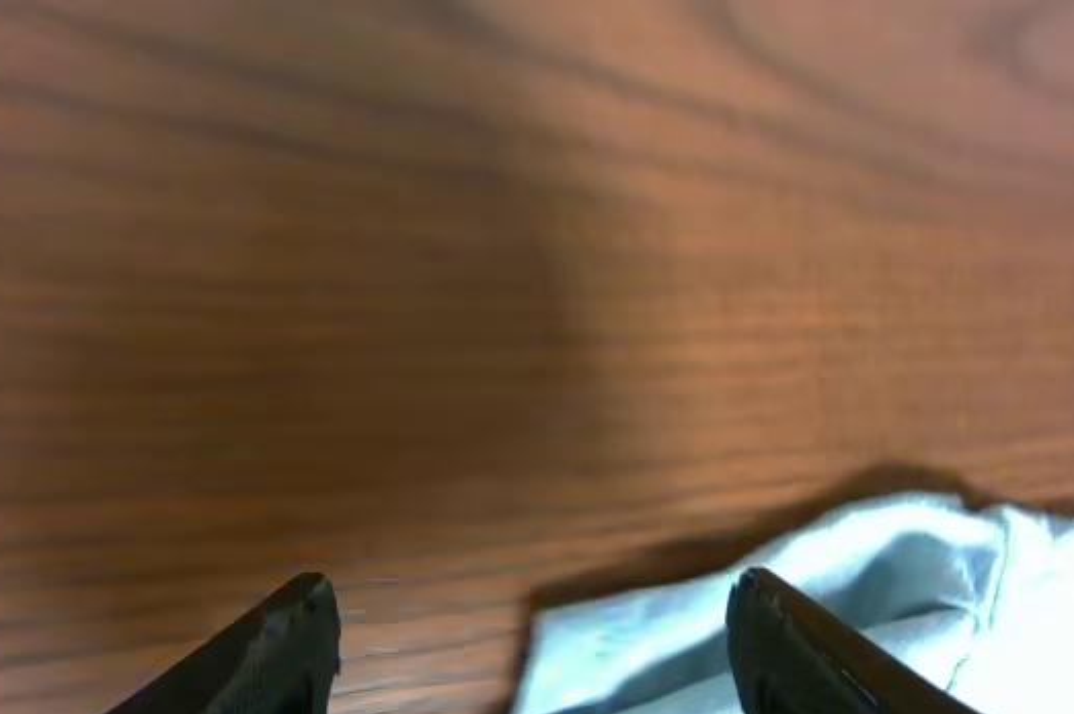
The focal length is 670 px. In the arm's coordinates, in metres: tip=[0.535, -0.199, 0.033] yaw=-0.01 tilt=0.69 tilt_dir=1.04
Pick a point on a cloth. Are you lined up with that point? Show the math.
Cloth: at (1025, 602)
Going straight down, the gripper lands at: (461, 567)
Error right in the image ≈ 0.163 m
Error up in the image ≈ -0.018 m
Image right, in the arm's axes = (cos(yaw), sin(yaw)) = (cos(-0.01), sin(-0.01)) = (1.000, -0.010)
Image up, in the arm's axes = (-sin(yaw), cos(yaw)) = (0.010, 1.000)
Move = error right · image right + error up · image up = 0.163 · (1.000, -0.010) + (-0.018) · (0.010, 1.000) = (0.163, -0.020) m
Goal = tip + move = (0.535, -0.199) + (0.163, -0.020) = (0.698, -0.219) m
Length of the move = √(0.163² + (-0.020)²) = 0.164 m
Lined up (within 0.02 m)? 0.164 ≥ 0.02, so no
